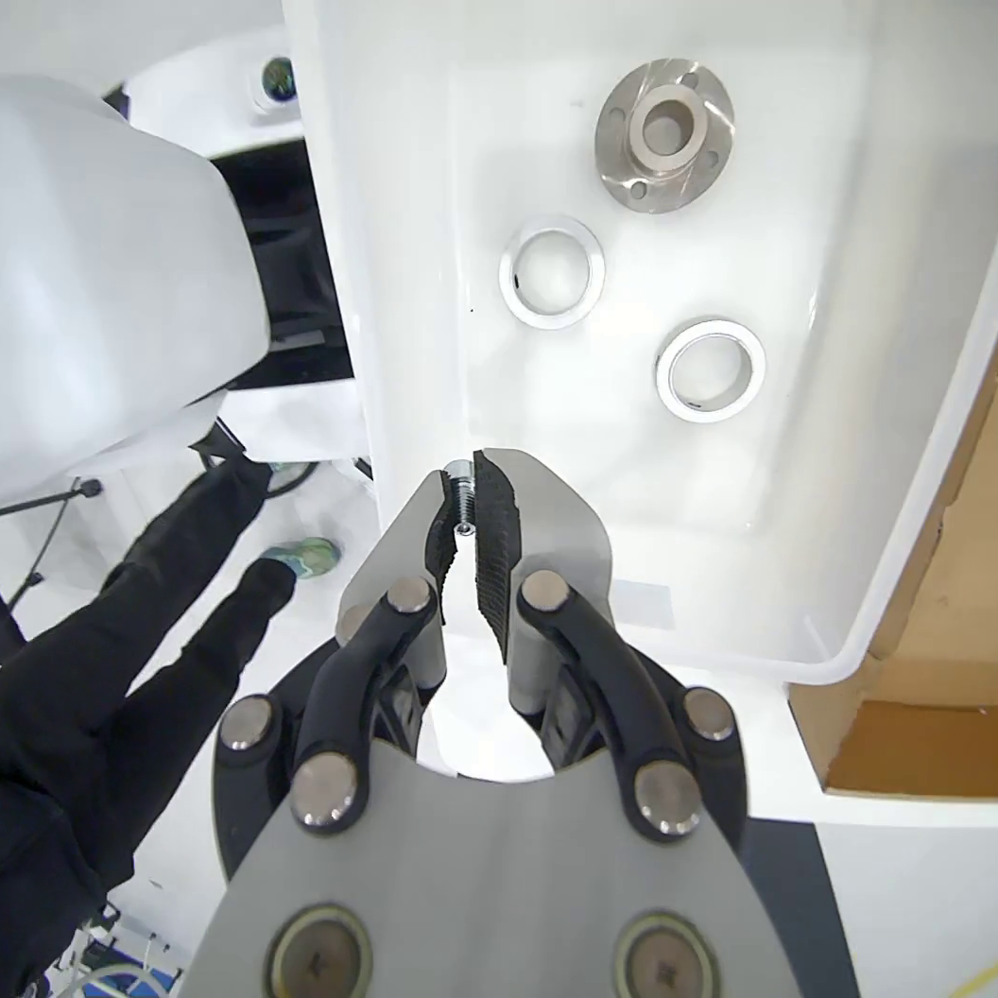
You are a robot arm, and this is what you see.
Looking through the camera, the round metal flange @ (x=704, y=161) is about 17.6 cm away.
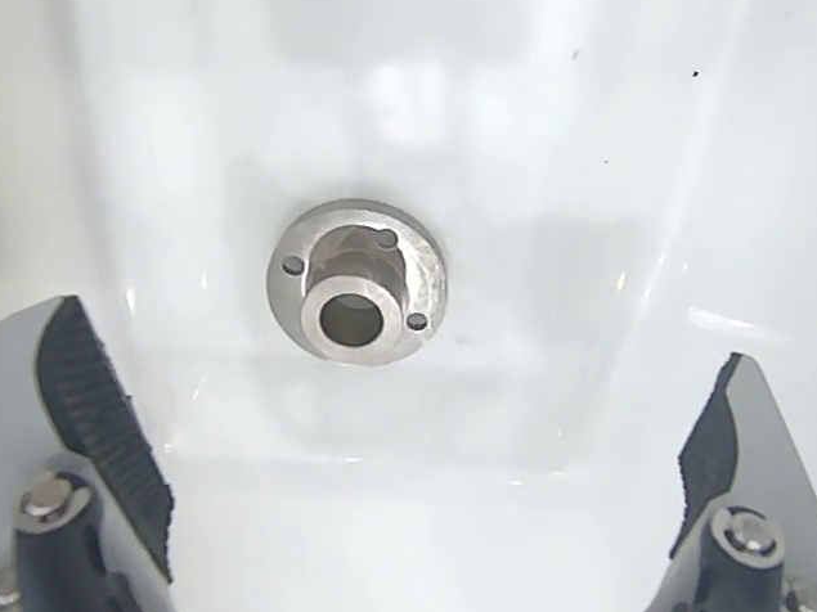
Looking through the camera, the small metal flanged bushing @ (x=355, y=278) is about 17.0 cm away.
